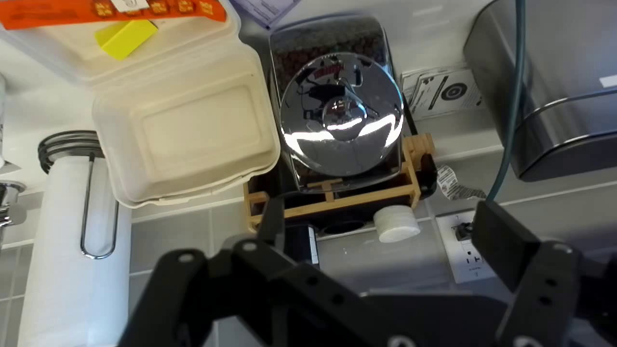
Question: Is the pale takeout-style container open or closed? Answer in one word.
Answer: Open

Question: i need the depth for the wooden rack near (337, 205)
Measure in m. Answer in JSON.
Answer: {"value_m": 0.509}

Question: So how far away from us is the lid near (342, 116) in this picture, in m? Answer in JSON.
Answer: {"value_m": 0.358}

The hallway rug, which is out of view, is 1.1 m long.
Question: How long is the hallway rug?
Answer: The hallway rug is 1.1 m long.

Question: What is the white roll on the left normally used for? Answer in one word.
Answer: Wiping

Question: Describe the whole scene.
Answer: The view shows a cluttered counter area with a tiled wall. A pale hinged container lies open next to a white paper roll, and a shiny chrome-topped object sits by a wooden frame. A blue-green cord hangs near a brushed-metal box on the right, and dark gripper parts fill the bottom edge.

